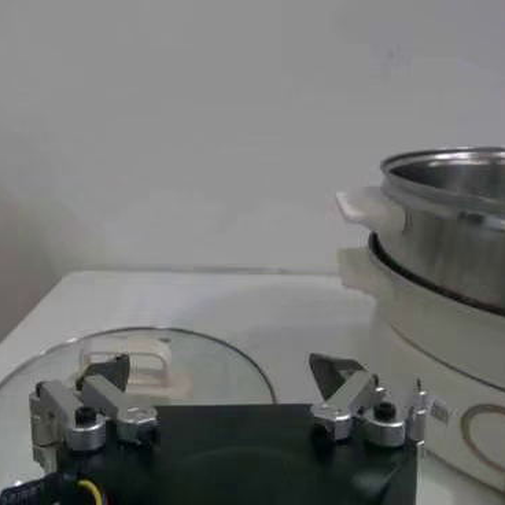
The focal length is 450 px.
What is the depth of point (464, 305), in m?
0.29
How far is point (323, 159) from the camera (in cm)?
66.6
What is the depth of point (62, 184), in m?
0.72
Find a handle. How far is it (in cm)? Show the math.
Location: (368, 209)
Opposite edges: (340, 212), (402, 208)
Size in pixels = √((402 − 340)² + (212 − 208)²) = 62 px
True size ≈ 4.6 cm
Distance from the camera = focal length × true size ÷ size in pixels = 450 × 4.6 ÷ 62 = 33.4 cm
